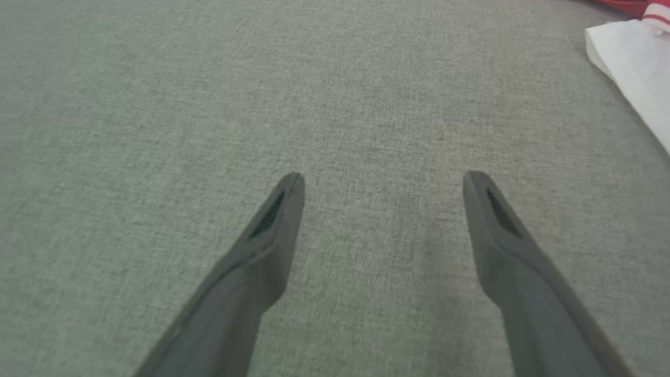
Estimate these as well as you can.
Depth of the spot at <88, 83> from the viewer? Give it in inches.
The camera is 7.8 inches from the spot at <88, 83>.
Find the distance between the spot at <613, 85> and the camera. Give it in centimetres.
18.1 centimetres or so.
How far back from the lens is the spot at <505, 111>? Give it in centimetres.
It's about 17.1 centimetres away.
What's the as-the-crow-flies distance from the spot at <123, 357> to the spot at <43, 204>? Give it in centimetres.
Roughly 7.1 centimetres in a straight line.
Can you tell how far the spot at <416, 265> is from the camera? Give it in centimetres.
Depth: 13.3 centimetres.
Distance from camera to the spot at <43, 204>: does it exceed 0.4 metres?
Nope
